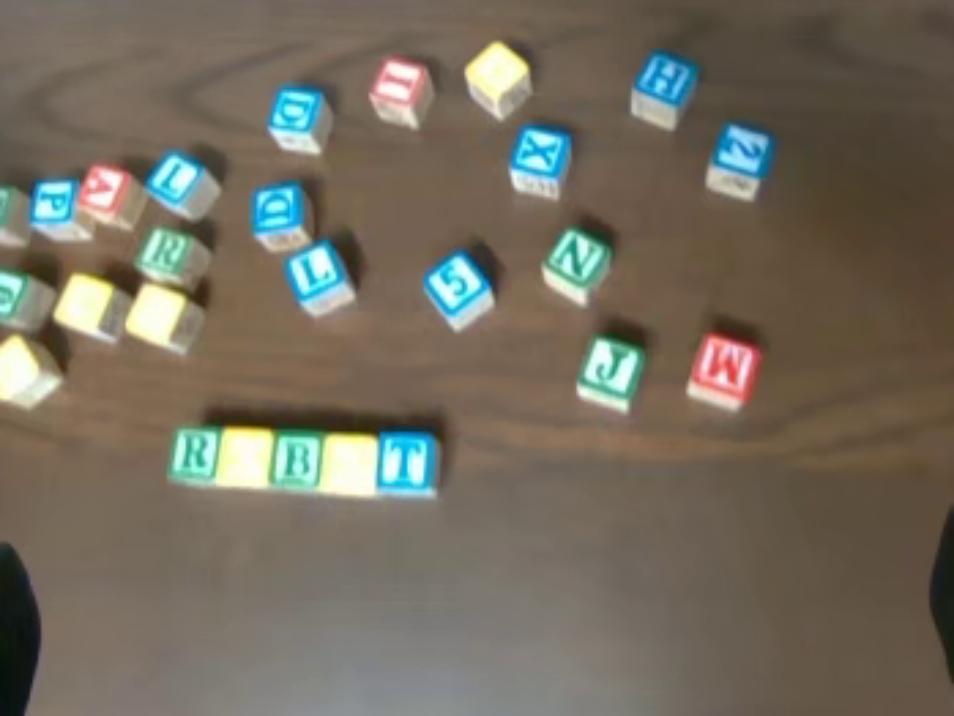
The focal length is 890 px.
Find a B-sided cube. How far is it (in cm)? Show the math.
Position in the image: (736, 170)
Opposite edges: (729, 196), (751, 129)
Span in the image = √((751 − 729)² + (196 − 129)²) = 71 px
Actual span ≈ 4.1 cm
Distance = focal length × actual span ÷ span in the image = 890 × 4.1 ÷ 71 = 51.4 cm
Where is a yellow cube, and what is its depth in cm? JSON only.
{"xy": [348, 446], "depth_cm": 49.1}
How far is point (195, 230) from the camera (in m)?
0.585
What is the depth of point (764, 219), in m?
0.528
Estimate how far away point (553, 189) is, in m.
0.540
